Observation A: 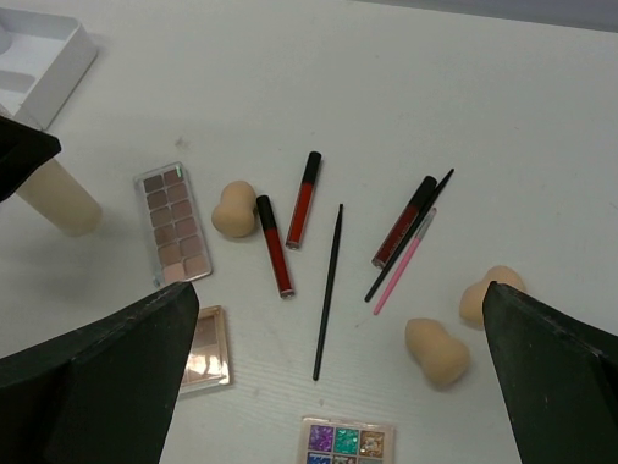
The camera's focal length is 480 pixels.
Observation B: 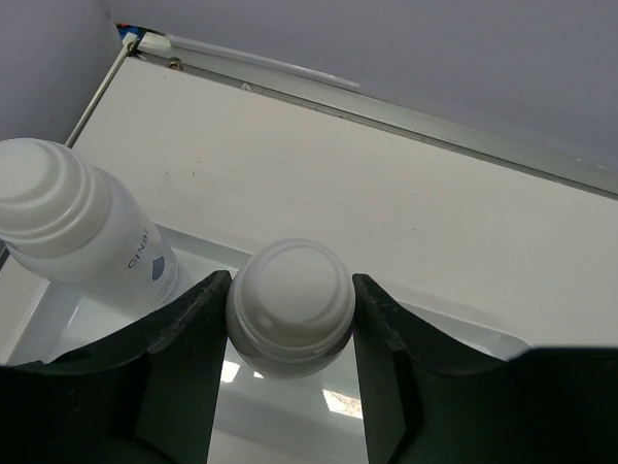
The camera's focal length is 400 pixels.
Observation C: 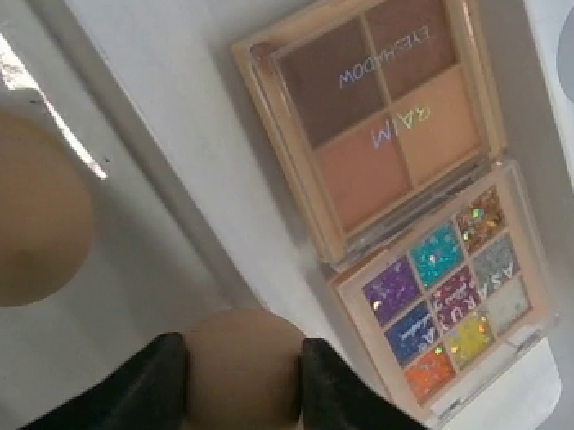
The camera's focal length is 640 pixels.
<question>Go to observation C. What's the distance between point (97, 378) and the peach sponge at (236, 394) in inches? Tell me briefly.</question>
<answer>~2.5 in</answer>
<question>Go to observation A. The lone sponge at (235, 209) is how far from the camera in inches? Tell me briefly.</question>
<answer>Depth: 17.0 in.</answer>
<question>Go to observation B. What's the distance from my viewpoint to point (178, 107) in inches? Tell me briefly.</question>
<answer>The camera is 12.0 in from point (178, 107).</answer>
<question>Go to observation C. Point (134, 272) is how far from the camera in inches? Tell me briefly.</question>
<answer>It's about 6.8 in away.</answer>
